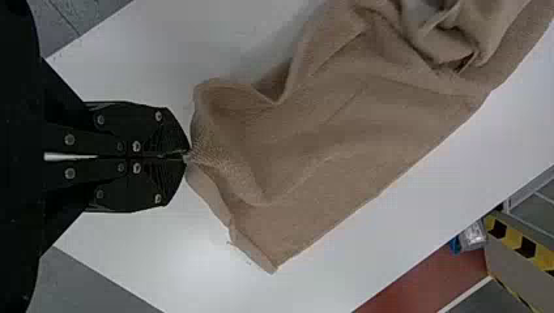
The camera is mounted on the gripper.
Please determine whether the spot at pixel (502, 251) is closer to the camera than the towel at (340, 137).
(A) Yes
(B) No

B

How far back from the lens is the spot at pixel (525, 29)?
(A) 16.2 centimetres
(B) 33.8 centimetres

B

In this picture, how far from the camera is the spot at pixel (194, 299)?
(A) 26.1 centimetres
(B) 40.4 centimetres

B

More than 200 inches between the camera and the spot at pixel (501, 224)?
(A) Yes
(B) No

B

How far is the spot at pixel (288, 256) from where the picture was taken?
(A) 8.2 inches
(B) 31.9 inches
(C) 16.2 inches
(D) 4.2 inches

C

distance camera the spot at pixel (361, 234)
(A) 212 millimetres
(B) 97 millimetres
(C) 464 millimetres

C

